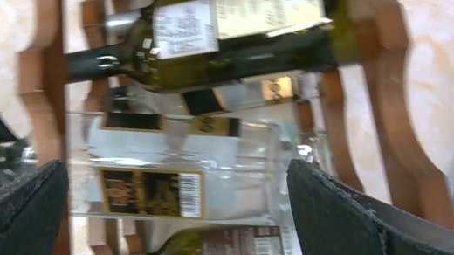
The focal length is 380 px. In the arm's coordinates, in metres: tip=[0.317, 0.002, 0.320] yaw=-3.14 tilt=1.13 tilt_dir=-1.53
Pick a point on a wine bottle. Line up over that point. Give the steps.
Wine bottle: pixel (183, 167)
Going straight down, the gripper lands at: (192, 186)
Offset right in the image ~ -0.005 m
Offset up in the image ~ 0.013 m
Image right, in the arm's axes = (cos(yaw), sin(yaw)) = (cos(-3.14), sin(-3.14)) = (-1.000, -0.002)
Image up, in the arm's axes = (-sin(yaw), cos(yaw)) = (0.002, -1.000)
Move = offset right * image right + offset up * image up = -0.005 * (-1.000, -0.002) + 0.013 * (0.002, -1.000) = (0.005, -0.013) m
Goal = tip + move = (0.317, 0.002) + (0.005, -0.013) = (0.322, -0.011) m
Distance to move = sqrt(0.005**2 + (-0.013)**2) = 0.014 m
Lined up before moving (within 0.02 m)? 0.014 < 0.02, so yes
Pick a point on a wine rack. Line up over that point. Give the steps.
Wine rack: pixel (417, 184)
Going straight down, the gripper lands at: (192, 186)
Offset right in the image ~ 0.112 m
Offset up in the image ~ -0.004 m
Image right, in the arm's axes = (cos(yaw), sin(yaw)) = (cos(-3.14), sin(-3.14)) = (-1.000, -0.002)
Image up, in the arm's axes = (-sin(yaw), cos(yaw)) = (0.002, -1.000)
Move = offset right * image right + offset up * image up = 0.112 * (-1.000, -0.002) + (-0.004) * (0.002, -1.000) = (-0.112, 0.004) m
Goal = tip + move = (0.317, 0.002) + (-0.112, 0.004) = (0.205, 0.006) m
Distance to move = sqrt((-0.112)**2 + 0.004**2) = 0.112 m
Lined up before moving (within 0.02 m)? 0.112 >= 0.02, so no
